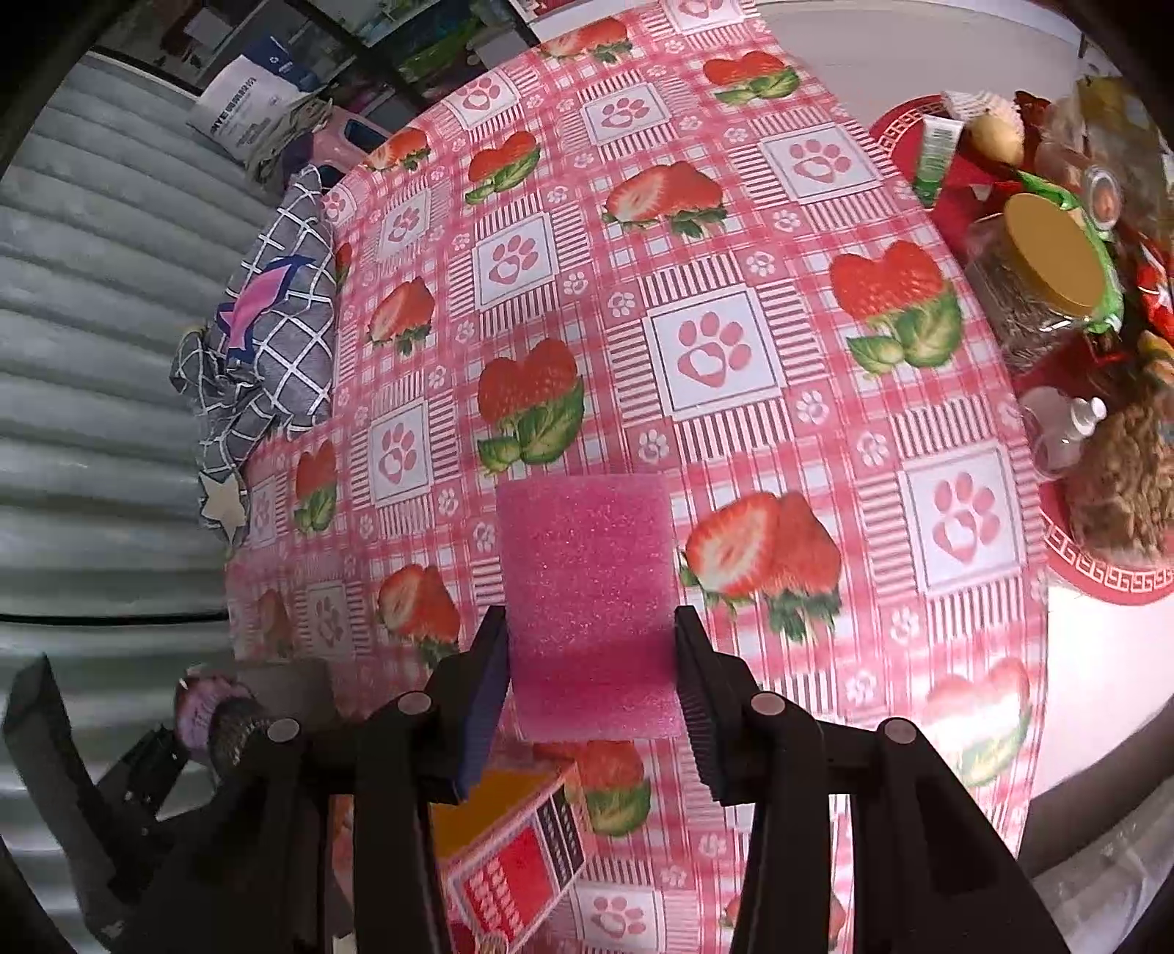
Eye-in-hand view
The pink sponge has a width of 4.3 cm.
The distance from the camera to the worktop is 23.3 cm.
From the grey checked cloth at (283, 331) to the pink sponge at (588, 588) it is 40.7 cm.
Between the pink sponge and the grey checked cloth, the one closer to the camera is the pink sponge.
